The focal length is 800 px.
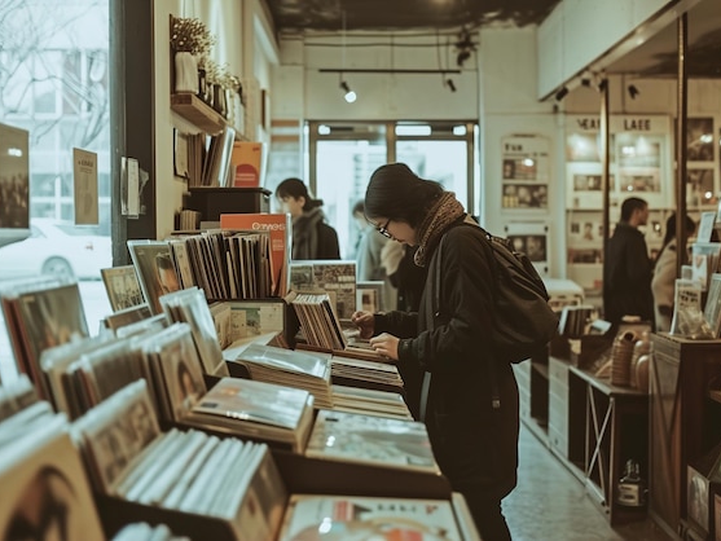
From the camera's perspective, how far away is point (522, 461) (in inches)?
197

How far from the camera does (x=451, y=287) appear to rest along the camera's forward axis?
2.21 metres

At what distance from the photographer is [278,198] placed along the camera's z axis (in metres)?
5.12

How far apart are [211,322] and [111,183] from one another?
51.3 inches

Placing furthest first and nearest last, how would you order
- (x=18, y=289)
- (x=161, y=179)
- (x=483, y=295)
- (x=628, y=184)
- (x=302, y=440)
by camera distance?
(x=628, y=184) > (x=161, y=179) > (x=483, y=295) > (x=302, y=440) > (x=18, y=289)

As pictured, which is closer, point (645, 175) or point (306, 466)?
point (306, 466)

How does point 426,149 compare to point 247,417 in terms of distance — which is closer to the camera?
point 247,417

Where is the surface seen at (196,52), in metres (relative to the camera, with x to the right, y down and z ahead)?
(-0.72, -0.95, 3.48)

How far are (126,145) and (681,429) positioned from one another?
2616 millimetres

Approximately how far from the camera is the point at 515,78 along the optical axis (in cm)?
844

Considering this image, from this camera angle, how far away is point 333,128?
8725 millimetres

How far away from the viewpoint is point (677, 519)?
3541mm

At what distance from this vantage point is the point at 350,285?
11.2 ft

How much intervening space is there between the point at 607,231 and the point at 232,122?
3.54m

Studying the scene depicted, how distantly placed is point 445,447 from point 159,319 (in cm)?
101

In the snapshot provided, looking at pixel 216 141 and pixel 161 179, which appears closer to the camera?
pixel 161 179

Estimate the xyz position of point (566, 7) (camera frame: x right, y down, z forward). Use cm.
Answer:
(184, -236, 715)

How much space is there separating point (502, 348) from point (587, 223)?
21.4 ft

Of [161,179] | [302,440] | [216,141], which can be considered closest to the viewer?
[302,440]

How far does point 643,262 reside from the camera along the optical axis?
6251 mm

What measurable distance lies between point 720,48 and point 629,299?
8.98 ft

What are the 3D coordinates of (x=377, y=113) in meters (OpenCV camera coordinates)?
(0.18, -1.70, 8.62)

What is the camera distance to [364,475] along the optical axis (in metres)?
1.35
